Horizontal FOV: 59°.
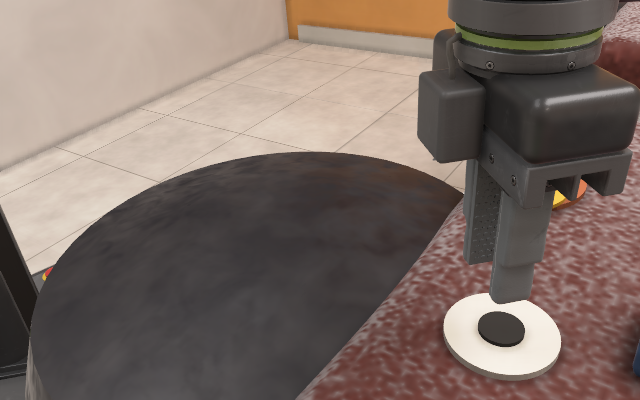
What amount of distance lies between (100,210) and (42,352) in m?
1.588

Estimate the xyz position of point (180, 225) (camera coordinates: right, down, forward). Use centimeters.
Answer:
(-12.2, 2.2, 49.0)

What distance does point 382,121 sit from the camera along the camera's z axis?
2.348 m

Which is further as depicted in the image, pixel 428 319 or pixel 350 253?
pixel 350 253

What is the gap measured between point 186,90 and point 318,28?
36.38 inches

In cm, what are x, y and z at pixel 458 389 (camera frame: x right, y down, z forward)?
(7.9, 10.9, 32.2)

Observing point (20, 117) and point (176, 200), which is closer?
point (176, 200)

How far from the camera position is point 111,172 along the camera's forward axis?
2133 mm

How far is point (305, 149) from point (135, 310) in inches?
70.31

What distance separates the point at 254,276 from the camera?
0.422 metres

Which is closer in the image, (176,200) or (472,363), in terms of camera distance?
(472,363)

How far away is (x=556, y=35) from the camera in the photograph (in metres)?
0.224

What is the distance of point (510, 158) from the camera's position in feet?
0.776

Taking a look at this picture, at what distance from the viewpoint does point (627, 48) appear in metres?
0.827

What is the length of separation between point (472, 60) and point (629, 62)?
28.11 inches

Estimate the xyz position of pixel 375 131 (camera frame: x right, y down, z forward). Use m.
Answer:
(0.224, -0.277, 2.271)

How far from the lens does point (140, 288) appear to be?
0.434m

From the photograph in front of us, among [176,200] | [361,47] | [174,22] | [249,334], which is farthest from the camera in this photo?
[361,47]

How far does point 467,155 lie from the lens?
262 millimetres

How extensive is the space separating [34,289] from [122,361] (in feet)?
2.443

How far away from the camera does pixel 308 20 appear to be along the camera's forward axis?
131.72 inches

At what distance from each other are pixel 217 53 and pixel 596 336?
2902 millimetres

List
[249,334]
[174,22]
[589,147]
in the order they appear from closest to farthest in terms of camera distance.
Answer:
[589,147] < [249,334] < [174,22]
